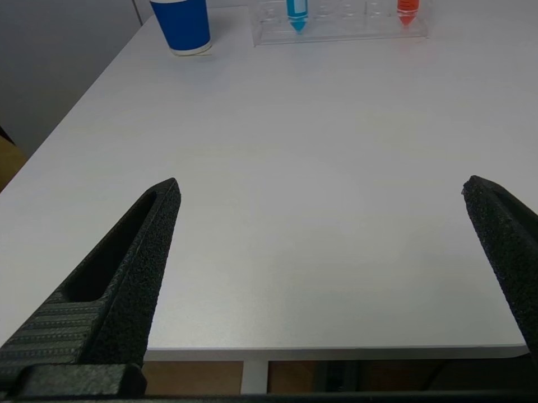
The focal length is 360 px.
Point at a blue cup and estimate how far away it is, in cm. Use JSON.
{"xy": [188, 35], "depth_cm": 48.3}
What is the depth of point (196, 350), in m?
0.220
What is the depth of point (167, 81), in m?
0.460
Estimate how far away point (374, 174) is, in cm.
31.6
